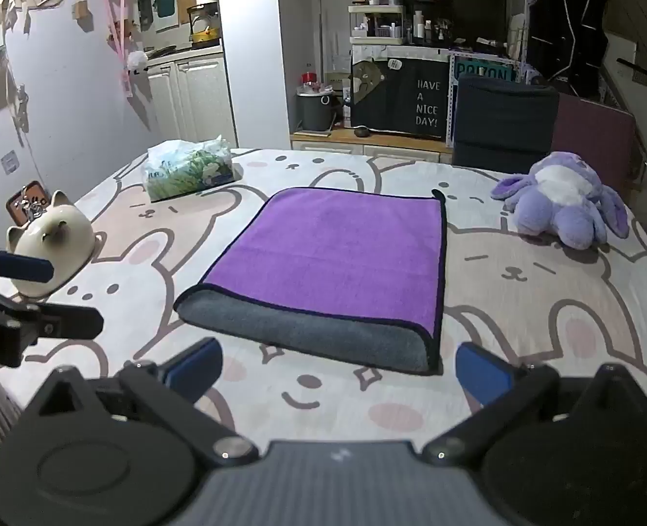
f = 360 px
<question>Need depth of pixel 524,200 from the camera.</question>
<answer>about 18.7 in</answer>
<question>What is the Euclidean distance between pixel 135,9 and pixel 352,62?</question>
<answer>about 54.6 in</answer>
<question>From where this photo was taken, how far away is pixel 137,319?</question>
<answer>about 16.1 in</answer>
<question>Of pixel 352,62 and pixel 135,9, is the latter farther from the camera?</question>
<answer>no</answer>
